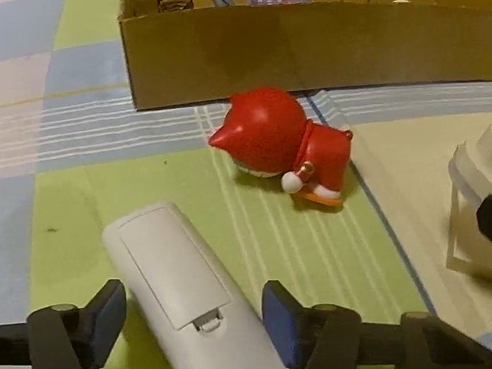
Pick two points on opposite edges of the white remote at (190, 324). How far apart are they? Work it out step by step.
True span ≈ 3.4 cm
Endpoints: (160, 345), (240, 291)
Span in the image = √((240 − 160)² + (345 − 291)²) = 97 px
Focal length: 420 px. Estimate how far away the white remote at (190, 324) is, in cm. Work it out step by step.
Depth = focal length × true span / span in the image = 420 × 3.4 / 97 = 14.7 cm
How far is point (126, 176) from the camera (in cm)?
22.3
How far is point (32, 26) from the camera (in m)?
0.361
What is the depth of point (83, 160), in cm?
23.3
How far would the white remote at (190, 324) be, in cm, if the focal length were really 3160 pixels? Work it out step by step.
Depth = focal length × true span / span in the image = 3160 × 3.4 / 97 = 110.8 cm
